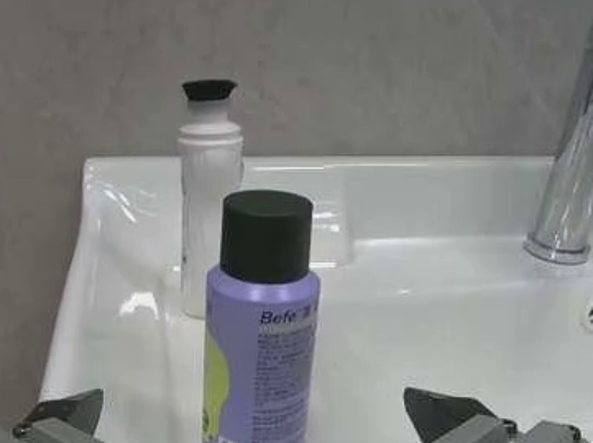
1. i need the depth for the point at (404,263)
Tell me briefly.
About 54.1 centimeters.
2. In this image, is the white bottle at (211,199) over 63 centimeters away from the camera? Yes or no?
No
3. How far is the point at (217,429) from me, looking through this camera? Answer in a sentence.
The depth is 25.8 centimeters.
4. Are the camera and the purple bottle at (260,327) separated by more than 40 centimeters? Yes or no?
No
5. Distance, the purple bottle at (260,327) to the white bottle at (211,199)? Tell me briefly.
approx 16.3 centimeters
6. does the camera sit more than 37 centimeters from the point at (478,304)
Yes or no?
Yes
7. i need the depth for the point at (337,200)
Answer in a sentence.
Its depth is about 55.4 centimeters.
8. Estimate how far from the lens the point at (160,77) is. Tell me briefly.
51.7 centimeters, roughly.
